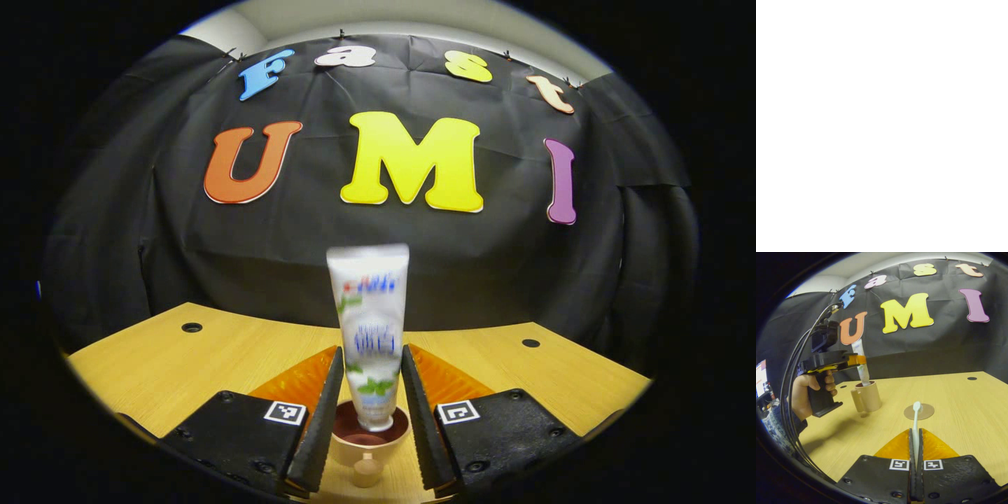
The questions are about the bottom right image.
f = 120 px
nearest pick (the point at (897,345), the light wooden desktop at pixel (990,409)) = The light wooden desktop at pixel (990,409).
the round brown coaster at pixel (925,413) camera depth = 10.5 in.
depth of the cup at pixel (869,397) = 13.9 in.
